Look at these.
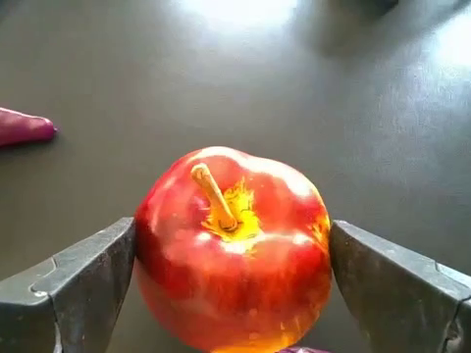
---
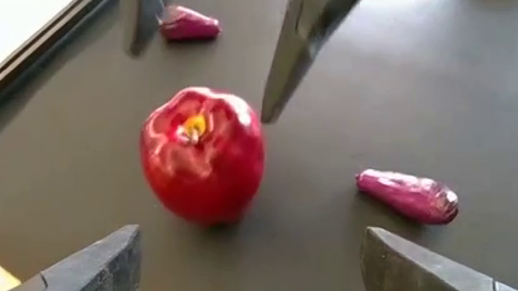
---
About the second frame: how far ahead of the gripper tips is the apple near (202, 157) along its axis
3.9 in
